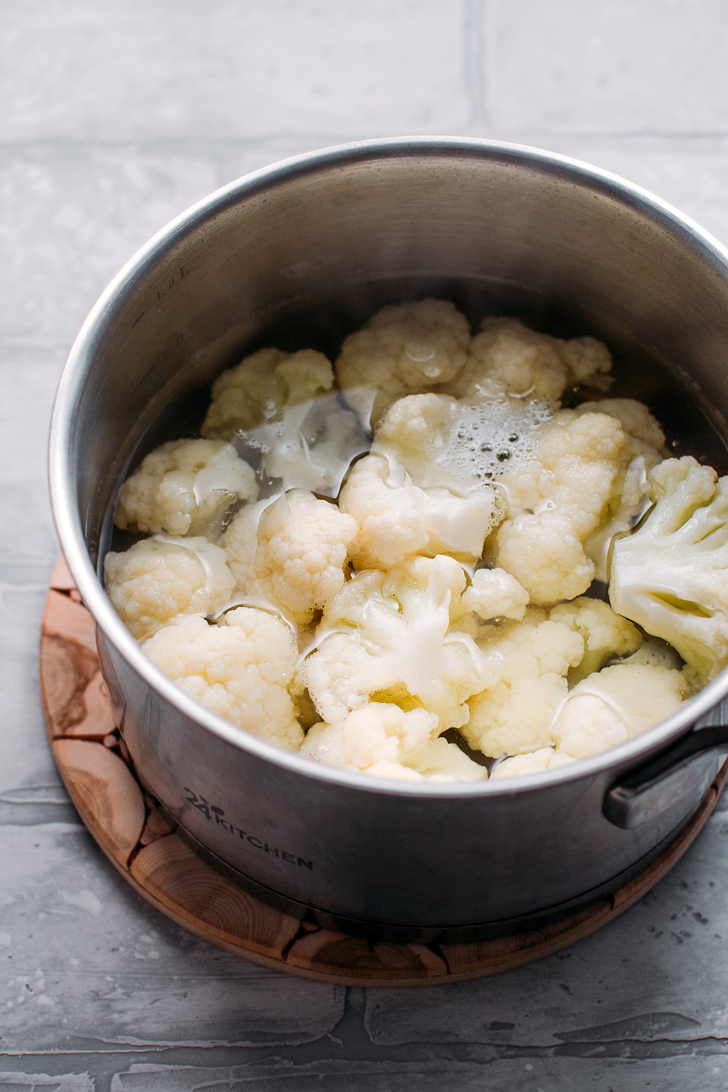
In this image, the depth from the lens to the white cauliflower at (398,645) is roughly 16.6 inches.
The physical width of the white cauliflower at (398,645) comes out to 2.0 inches.
